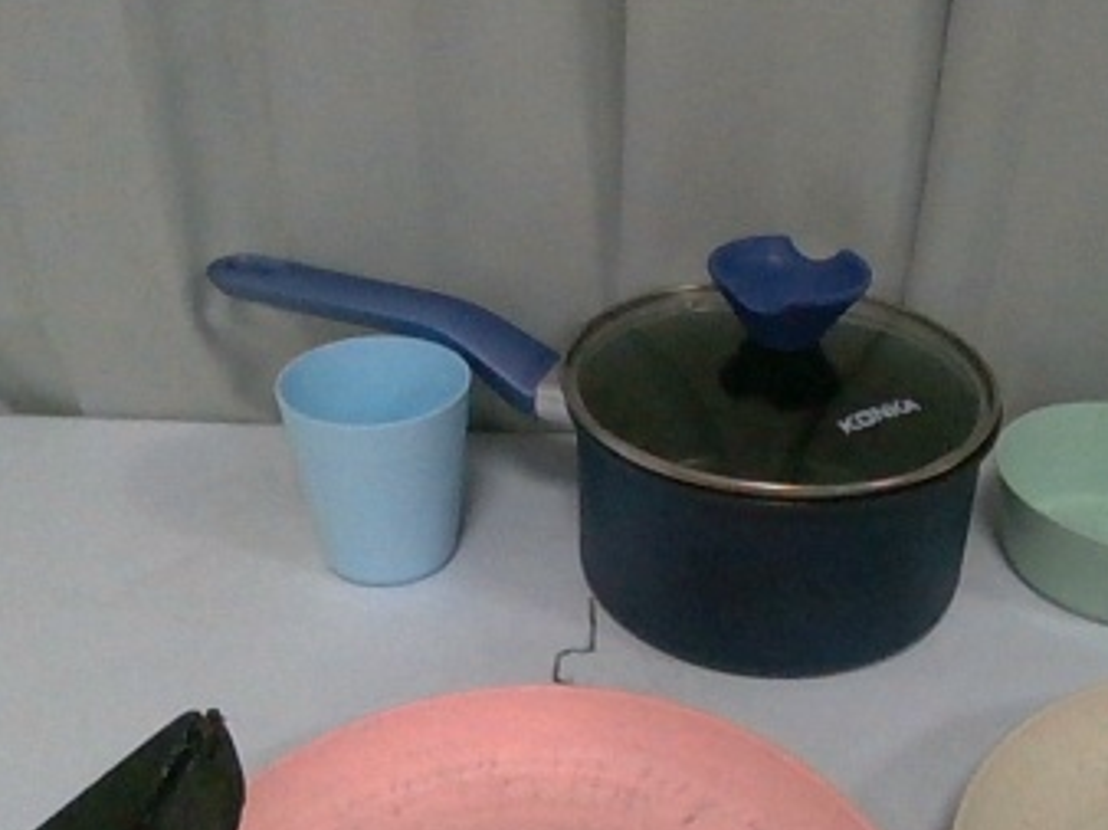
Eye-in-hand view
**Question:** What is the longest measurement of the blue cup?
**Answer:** Somewhere around 10.2 centimeters.

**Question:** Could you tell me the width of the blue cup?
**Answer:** Something like 6.5 centimeters.

